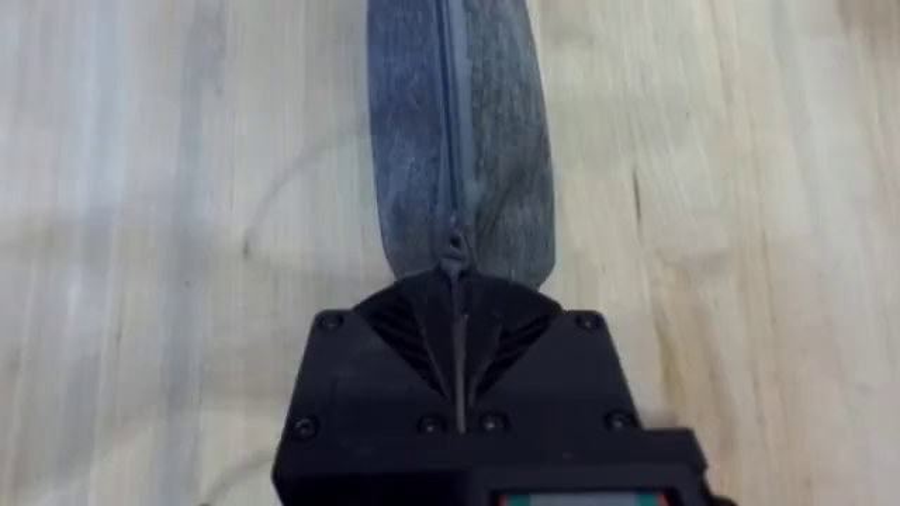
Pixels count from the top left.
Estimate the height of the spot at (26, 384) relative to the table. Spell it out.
zero inches
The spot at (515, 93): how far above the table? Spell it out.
three inches
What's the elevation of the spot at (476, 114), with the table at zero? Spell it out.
four inches
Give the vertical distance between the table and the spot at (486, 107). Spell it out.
four inches
